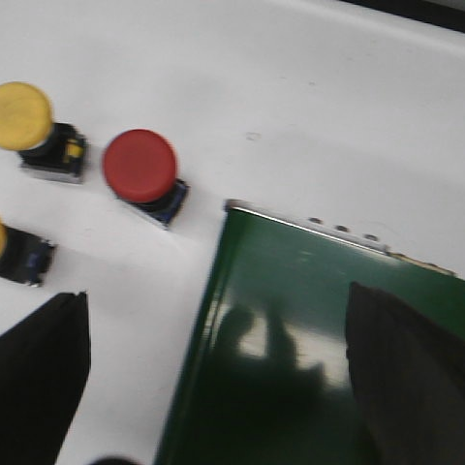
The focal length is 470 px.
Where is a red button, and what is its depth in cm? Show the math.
Position in the image: (139, 159)
Opposite edges: (114, 139), (166, 192)
Span in pixels = √((166 − 114)² + (192 − 139)²) = 74 px
Real span ≈ 3.9 cm
Depth = focal length × real span / span in pixels = 470 × 3.9 / 74 = 24.8 cm
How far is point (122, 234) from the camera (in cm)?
30.8
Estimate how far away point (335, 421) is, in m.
0.215
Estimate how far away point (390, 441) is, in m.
0.095
